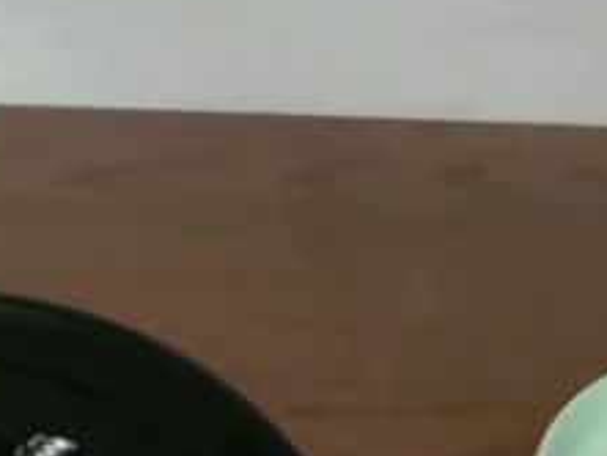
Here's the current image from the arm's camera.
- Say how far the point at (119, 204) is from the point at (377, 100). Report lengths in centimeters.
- 19.9 centimeters
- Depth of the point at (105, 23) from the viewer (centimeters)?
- 56.9 centimeters
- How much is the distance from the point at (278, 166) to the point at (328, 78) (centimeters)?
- 8.7 centimeters
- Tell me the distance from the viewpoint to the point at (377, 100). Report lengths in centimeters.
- 59.9 centimeters
